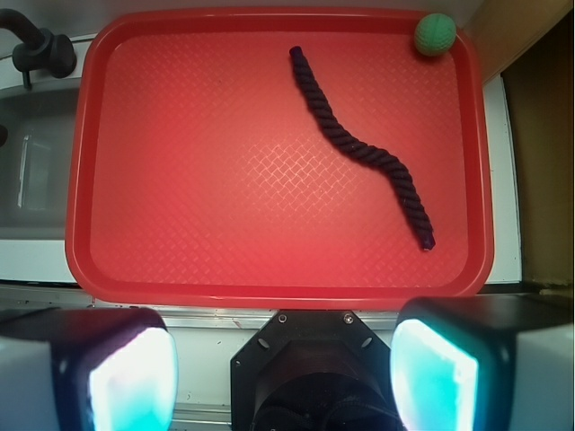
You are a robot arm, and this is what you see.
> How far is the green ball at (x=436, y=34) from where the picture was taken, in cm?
27cm
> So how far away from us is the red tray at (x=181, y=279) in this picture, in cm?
29cm
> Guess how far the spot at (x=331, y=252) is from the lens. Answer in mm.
284mm
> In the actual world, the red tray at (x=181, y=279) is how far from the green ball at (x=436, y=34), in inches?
14in
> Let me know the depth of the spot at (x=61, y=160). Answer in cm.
31cm
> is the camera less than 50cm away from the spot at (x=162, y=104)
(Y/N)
Y
